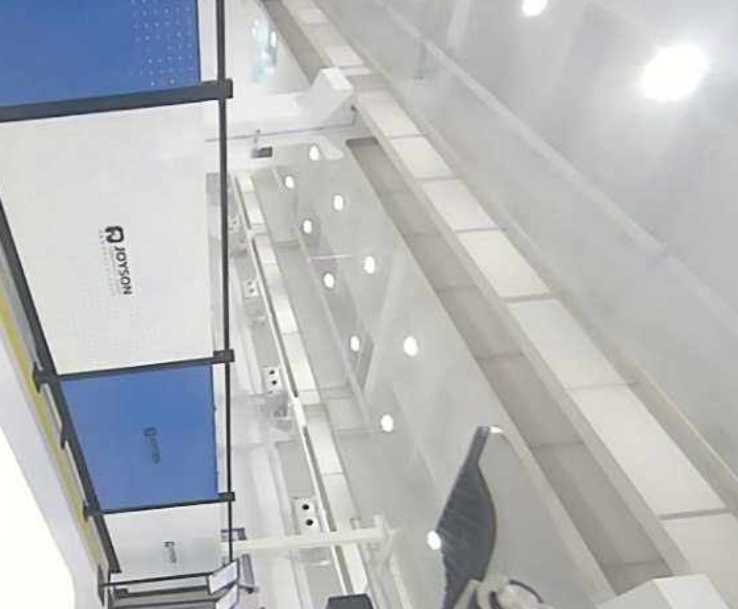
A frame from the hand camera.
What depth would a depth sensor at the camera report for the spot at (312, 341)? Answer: ~5.97 meters
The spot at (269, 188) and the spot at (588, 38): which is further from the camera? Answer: the spot at (269, 188)
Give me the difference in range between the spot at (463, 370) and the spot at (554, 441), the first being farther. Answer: ~0.70 meters
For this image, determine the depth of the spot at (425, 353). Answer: ~5.24 meters
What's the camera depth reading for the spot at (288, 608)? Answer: ~4.29 meters
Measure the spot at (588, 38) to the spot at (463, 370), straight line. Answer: ~2.25 meters
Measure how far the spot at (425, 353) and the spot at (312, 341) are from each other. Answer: ~1.22 meters
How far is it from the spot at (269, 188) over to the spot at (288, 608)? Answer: ~4.26 meters
